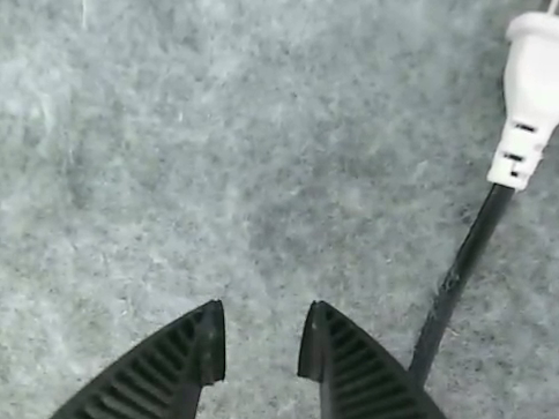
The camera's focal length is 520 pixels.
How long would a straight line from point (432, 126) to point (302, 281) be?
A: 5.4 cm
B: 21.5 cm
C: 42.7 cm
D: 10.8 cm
A

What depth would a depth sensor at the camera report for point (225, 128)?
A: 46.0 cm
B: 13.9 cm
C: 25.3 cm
B

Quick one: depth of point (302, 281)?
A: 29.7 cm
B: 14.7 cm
B

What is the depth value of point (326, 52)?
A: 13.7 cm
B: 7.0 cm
A

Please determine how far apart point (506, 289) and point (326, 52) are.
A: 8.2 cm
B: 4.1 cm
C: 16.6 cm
A

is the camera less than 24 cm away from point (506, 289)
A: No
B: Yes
B

